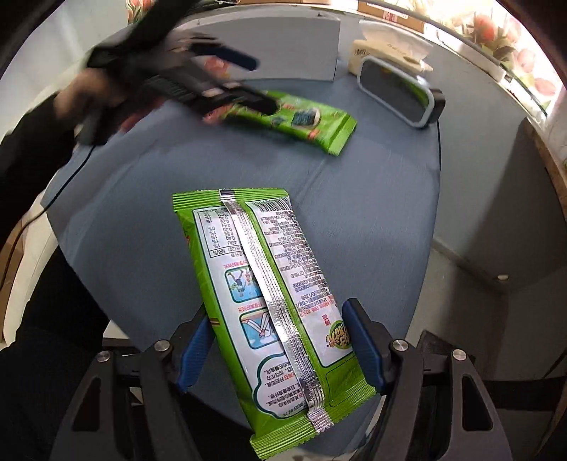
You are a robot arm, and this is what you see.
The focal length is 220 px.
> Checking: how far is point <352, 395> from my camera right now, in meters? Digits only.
0.090
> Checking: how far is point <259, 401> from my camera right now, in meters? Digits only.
0.076
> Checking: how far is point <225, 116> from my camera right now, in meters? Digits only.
0.242
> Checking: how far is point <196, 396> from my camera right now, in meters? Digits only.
0.138
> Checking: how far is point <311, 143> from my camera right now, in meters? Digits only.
0.222
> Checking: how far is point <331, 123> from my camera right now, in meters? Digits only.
0.219
